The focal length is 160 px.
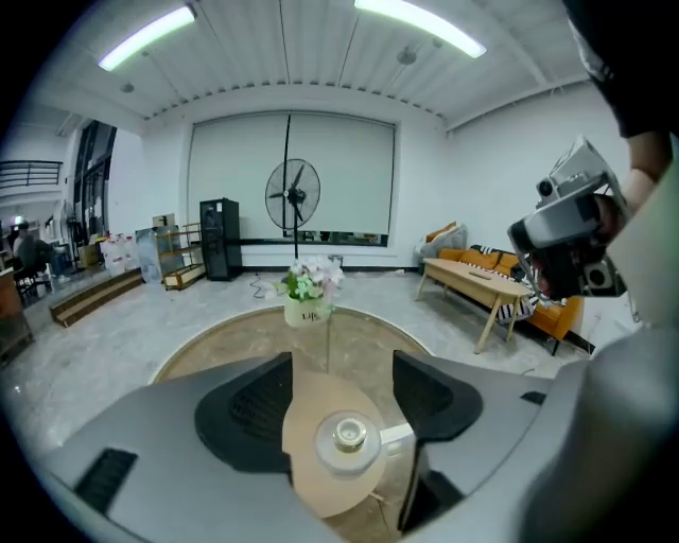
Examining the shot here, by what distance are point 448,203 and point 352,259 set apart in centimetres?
213.3

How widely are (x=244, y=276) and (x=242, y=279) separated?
0.463ft

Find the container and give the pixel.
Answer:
(348,437)

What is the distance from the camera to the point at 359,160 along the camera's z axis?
92.13 inches

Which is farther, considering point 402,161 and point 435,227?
point 435,227

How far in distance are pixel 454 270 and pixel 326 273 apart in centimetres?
122.7

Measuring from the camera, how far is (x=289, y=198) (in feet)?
5.605

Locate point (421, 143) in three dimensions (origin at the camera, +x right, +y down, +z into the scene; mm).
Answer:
(1397, -2268, 2196)

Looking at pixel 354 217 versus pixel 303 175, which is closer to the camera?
pixel 303 175

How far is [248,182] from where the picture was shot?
2153 mm

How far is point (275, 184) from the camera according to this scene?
67.04 inches

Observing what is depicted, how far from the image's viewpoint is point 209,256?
5.906ft

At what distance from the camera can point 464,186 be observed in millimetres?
2175

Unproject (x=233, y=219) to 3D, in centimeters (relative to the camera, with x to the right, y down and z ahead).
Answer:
(-151.7, -75.2, 194.2)

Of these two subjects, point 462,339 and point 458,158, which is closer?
point 462,339

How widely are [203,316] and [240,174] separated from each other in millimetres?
2228

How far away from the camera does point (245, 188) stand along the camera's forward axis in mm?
2169

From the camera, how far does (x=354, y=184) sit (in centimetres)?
244.7
